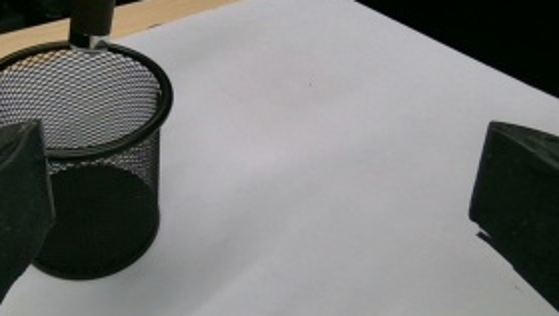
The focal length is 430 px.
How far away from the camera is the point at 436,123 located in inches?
16.07

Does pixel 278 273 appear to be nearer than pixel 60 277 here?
No

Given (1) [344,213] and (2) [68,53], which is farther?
(1) [344,213]

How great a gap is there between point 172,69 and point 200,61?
3.1 centimetres

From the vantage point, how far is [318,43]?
1.563 feet

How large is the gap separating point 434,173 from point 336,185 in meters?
0.087

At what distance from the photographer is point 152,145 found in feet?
0.646

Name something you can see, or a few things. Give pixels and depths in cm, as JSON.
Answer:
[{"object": "cup", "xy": [70, 159], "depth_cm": 16.4}]

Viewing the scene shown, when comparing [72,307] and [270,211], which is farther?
[270,211]

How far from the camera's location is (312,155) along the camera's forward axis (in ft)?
1.121

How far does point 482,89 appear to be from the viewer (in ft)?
1.549

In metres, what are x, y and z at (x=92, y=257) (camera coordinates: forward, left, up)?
(0.221, 0.098, -0.052)

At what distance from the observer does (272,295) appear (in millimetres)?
250

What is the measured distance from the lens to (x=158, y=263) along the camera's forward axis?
0.247 m

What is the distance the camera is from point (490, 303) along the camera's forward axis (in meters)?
0.279

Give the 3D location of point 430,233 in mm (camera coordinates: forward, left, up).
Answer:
(310, -102, -50)

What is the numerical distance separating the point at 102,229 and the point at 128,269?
0.138 ft

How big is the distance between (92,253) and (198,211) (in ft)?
0.254
